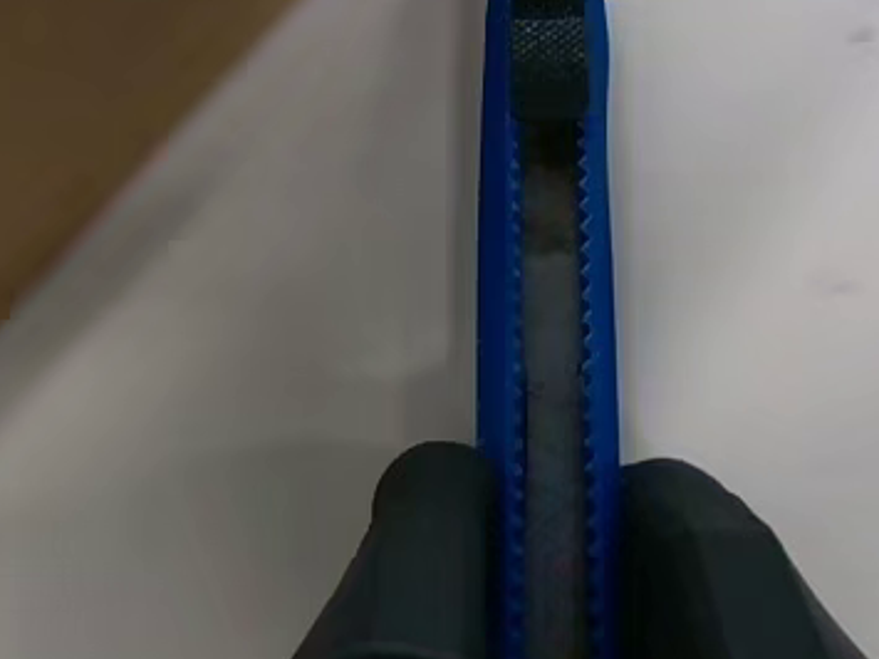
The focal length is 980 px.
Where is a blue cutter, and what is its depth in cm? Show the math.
Pixel: (548, 333)
Edges: (480, 388), (616, 384)
Apparent span = √((616 − 480)² + (388 − 384)²) = 136 px
Real span ≈ 1.4 cm
Distance = focal length × real span / apparent span = 980 × 1.4 / 136 = 10.1 cm
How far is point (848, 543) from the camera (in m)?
0.102
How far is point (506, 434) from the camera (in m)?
0.096
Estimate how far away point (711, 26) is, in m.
0.125
